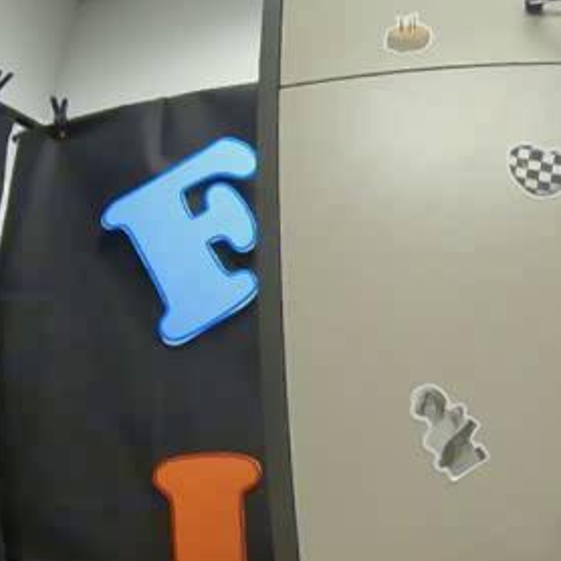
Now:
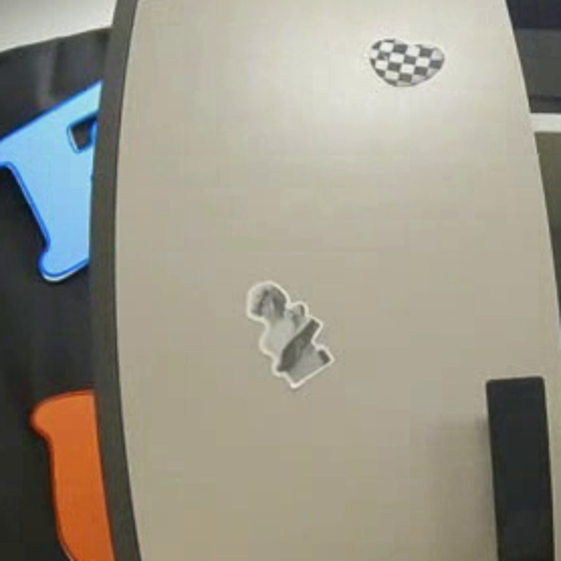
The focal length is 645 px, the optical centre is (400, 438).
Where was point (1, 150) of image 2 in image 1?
[114, 211]
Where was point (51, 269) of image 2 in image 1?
[170, 333]
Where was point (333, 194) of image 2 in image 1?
[469, 298]
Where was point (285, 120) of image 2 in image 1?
[426, 231]
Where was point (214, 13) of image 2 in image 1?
[357, 109]
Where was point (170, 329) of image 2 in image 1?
[339, 407]
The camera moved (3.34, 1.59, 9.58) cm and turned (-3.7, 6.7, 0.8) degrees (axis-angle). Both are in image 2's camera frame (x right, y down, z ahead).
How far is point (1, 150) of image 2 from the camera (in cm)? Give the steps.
In image 1: (114, 211)
Lens distortion: too large to triangulate
Depth by eye ≈ 78.7 cm
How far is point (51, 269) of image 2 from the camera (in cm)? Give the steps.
In image 1: (170, 333)
Lens distortion: too large to triangulate
Depth by eye ≈ 81.4 cm
